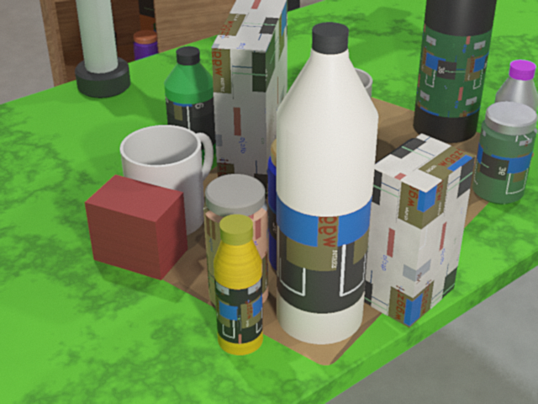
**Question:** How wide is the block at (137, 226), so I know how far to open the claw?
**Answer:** I'd put it at 114 millimeters.

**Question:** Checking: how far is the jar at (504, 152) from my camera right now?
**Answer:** Somewhere near 971 millimeters.

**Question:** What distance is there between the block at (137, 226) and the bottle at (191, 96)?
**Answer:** roughly 239 millimeters

